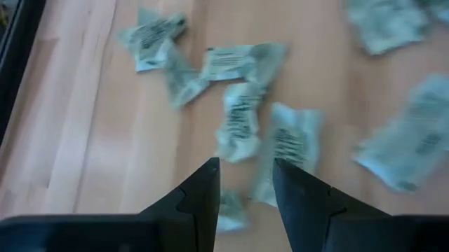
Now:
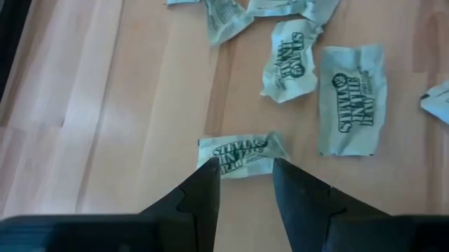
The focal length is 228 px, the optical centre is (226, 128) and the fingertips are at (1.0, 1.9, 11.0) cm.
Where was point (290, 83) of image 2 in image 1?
[239, 144]
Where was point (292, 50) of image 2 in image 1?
[240, 110]
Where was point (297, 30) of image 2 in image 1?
[243, 93]
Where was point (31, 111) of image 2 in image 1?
[22, 172]
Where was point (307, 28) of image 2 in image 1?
[252, 90]
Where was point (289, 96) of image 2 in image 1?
[238, 156]
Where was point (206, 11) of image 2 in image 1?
[167, 77]
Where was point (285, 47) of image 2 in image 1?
[234, 108]
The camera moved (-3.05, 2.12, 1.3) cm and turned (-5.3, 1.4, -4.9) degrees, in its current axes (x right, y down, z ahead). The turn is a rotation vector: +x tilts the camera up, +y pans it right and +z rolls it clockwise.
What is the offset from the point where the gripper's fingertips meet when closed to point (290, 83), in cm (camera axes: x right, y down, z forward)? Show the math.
Match in image 1: (239, 144)
Lens distortion: small
Corrected for the turn = (239, 144) rotated by (5.3, -1.4, 4.9) degrees = (233, 124)
Shift in x = 233 - 290 = -57 px
Pixels from centre = 233 - 226 = 7 px
Depth = (focal length * move right - pixels from centre * move ahead) / shift = (228 * (-3.05) - 7 * 1.3) / (-57) = (-695.4 - 9.1) / (-57) = -704.5 / (-57) = 12.4 cm
Right of the camera = (x - centre x) * depth / focal length = (290 - 226) * 12.4 / 228 = 3.5 cm
Down from the camera = (y - centre y) * depth / focal length = (83 - 128) * 12.4 / 228 = -2.4 cm
From the fingertips = (right, down, depth) - fingertips = (3.5, -2.4, 12.4) - (1.0, 1.9, 11.0) = (2.5, -4.3, 1.4) cm
If I closed now, would that point be between the fingertips? no
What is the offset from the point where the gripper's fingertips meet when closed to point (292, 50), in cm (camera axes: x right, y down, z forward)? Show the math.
Match in image 1: (240, 110)
Lens distortion: small
Corrected for the turn = (240, 110) rotated by (5.3, -1.4, 4.9) degrees = (237, 90)
Shift in x = 237 - 292 = -55 px
Pixels from centre = 237 - 226 = 11 px
Depth = (focal length * move right - pixels from centre * move ahead) / shift = (228 * (-3.05) - 11 * 1.3) / (-55) = (-695.4 - 14.3) / (-55) = -709.7 / (-55) = 12.9 cm
Right of the camera = (x - centre x) * depth / focal length = (292 - 226) * 12.9 / 228 = 3.7 cm
Down from the camera = (y - centre y) * depth / focal length = (50 - 128) * 12.9 / 228 = -4.4 cm
From the fingertips = (right, down, depth) - fingertips = (3.7, -4.4, 12.9) - (1.0, 1.9, 11.0) = (2.7, -6.3, 1.9) cm
If I closed now, would that point be between the fingertips? no
